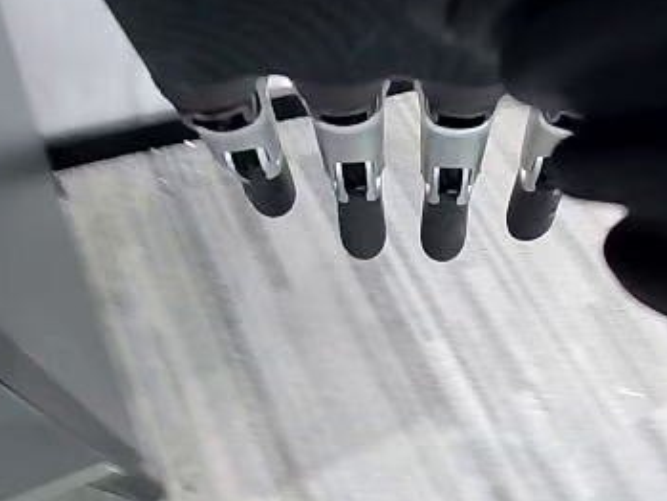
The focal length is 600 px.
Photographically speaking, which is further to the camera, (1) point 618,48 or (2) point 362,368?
(2) point 362,368

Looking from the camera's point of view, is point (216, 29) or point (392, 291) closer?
point (216, 29)

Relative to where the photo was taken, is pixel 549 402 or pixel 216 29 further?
pixel 549 402

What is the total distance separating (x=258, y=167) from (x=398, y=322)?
21.69 inches

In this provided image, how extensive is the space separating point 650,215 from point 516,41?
0.023 meters

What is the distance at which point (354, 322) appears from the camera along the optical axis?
0.695 meters

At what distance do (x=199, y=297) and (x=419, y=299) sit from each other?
0.831 feet

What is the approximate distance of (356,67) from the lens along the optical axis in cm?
9.2

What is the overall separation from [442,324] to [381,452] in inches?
6.75

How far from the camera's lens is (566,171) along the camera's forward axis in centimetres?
7.0

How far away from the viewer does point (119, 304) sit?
706 millimetres

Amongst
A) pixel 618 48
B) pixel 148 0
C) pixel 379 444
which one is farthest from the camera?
pixel 379 444

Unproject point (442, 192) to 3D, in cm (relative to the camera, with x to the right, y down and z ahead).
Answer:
(3.3, -1.8, 18.1)

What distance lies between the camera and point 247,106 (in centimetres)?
13.3

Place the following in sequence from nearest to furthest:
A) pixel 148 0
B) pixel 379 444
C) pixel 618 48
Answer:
pixel 618 48
pixel 148 0
pixel 379 444

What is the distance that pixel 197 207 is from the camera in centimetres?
77.9

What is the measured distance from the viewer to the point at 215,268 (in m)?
0.732

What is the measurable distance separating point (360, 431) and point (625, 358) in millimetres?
328

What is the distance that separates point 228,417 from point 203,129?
536 mm

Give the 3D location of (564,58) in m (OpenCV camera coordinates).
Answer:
(0.023, -0.019, 0.059)

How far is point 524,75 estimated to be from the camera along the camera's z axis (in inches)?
2.66

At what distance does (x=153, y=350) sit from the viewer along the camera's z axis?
67.7 cm

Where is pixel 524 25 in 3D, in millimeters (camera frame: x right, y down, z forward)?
(19, -23, 62)
